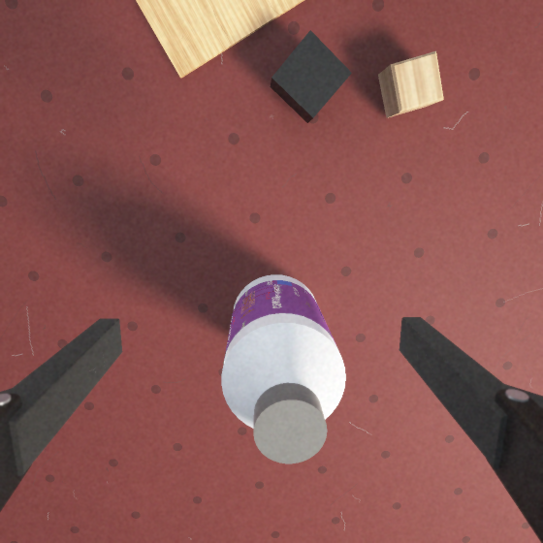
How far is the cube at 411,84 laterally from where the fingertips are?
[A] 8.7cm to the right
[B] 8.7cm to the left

[A]

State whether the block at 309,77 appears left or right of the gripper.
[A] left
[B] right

[B]

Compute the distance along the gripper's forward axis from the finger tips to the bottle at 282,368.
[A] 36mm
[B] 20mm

[B]

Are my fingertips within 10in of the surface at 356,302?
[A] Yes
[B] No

[A]

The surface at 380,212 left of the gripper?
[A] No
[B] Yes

[A]

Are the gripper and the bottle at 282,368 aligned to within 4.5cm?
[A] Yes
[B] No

[A]

